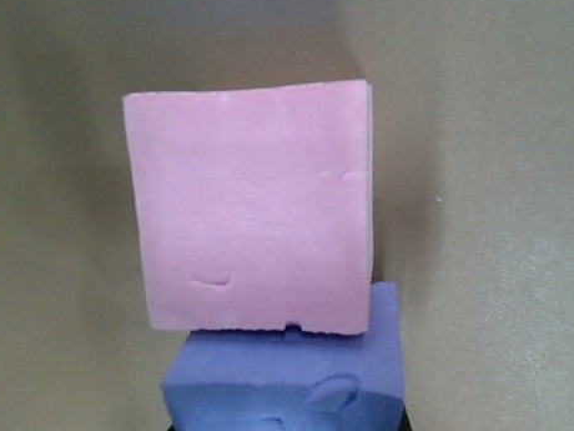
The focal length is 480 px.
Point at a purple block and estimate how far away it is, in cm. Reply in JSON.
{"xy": [288, 417], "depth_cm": 12.1}
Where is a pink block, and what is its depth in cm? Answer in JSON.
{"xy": [252, 178], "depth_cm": 11.9}
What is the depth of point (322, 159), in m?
0.12
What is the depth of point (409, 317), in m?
0.19
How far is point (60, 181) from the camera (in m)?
0.19
